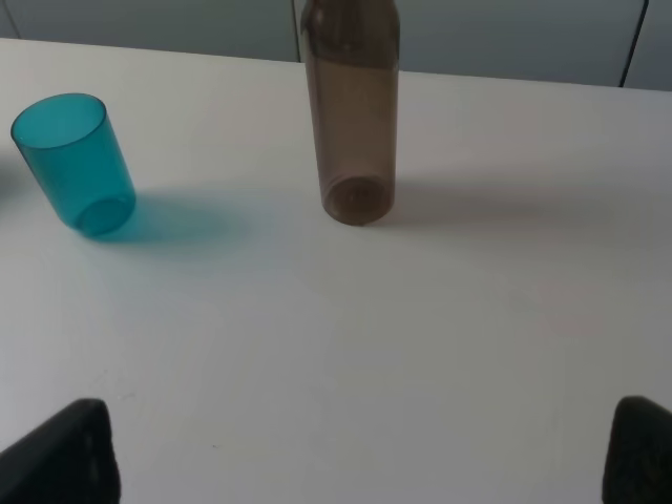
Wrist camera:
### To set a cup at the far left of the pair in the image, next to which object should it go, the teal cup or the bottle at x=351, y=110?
the teal cup

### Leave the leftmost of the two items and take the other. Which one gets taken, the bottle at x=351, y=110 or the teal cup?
the bottle

